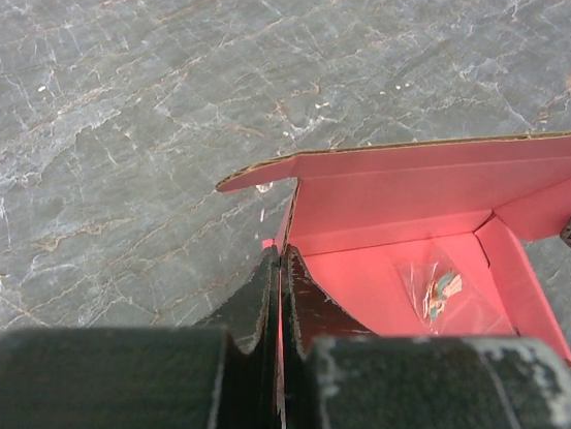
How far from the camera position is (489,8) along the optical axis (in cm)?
32.4

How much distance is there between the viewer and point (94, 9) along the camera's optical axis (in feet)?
0.95

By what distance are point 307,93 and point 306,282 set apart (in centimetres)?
18.8

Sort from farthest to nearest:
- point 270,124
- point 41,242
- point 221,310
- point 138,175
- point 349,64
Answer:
point 349,64, point 270,124, point 138,175, point 41,242, point 221,310

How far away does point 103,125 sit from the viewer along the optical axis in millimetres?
247

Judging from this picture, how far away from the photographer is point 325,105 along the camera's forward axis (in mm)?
266

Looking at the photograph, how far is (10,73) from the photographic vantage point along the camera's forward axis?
260mm

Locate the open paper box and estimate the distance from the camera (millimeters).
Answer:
(415, 201), 176 millimeters

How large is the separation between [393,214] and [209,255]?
0.10m

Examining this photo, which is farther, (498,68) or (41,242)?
(498,68)

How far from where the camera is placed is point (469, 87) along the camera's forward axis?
28.3 centimetres

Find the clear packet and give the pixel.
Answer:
[436, 290]

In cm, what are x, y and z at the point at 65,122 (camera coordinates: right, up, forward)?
(-13.5, 5.6, 24.6)

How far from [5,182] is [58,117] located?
5.0 centimetres

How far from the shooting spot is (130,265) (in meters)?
0.21

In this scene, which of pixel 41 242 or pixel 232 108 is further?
pixel 232 108

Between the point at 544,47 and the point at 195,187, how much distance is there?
0.945ft

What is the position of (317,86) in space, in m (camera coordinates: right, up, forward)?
(0.022, 0.087, 0.273)

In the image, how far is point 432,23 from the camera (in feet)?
1.02
